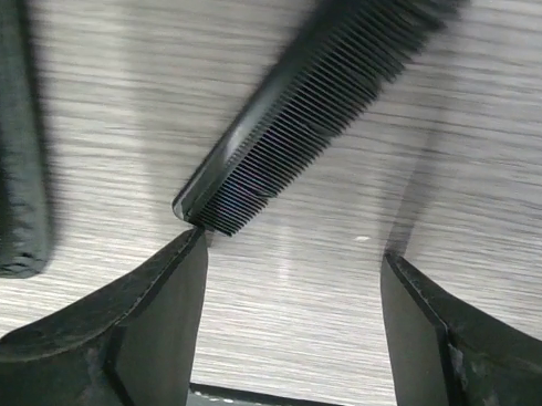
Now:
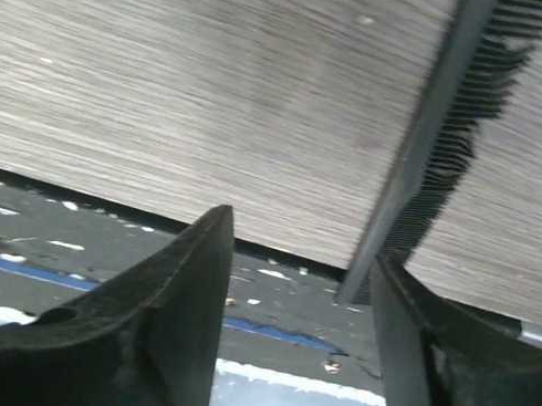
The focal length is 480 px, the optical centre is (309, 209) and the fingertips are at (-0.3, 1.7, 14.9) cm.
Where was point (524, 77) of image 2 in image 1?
[520, 254]
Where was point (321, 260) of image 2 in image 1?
out of view
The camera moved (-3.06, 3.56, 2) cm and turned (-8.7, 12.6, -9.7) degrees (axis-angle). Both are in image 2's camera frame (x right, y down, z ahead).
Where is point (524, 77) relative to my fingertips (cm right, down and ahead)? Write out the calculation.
Same point in image 1: (520, 254)
Lens distortion: small
Without the rotation = (520, 254) rotated by (8.7, -12.6, 9.7) degrees = (399, 204)
Shift in y = 204 - 77 = 127 px
Pixels from centre = 204 - 209 = -5 px
Depth = (focal length * move down - pixels from centre * move ahead) / shift = (480 * 3.56 - (-5) * 2) / 127 = (1708.8 - (-10)) / 127 = 1718.8 / 127 = 13.5 cm
Right of the camera = (x - centre x) * depth / focal length = (524 - 309) * 13.5 / 480 = 6.0 cm
Down from the camera = (y - centre y) * depth / focal length = (77 - 209) * 13.5 / 480 = -3.7 cm
From the fingertips = (right, down, depth) - fingertips = (6.0, -3.7, 13.5) - (-0.3, 1.7, 14.9) = (6.3, -5.4, -1.4) cm
Would closing now pinch that exact spot? no
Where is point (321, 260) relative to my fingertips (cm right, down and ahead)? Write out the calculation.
Same point in image 1: out of view, so can't triangulate
Depth: about 20.7 cm
Right of the camera = (x - centre x) * depth / focal length = (321 - 309) * 20.7 / 480 = 0.5 cm
Down from the camera = (y - centre y) * depth / focal length = (260 - 209) * 20.7 / 480 = 2.2 cm
From the fingertips = (right, down, depth) - fingertips = (0.5, 2.2, 20.7) - (-0.3, 1.7, 14.9) = (0.8, 0.5, 5.8) cm
Would closing now pinch that exact spot? no
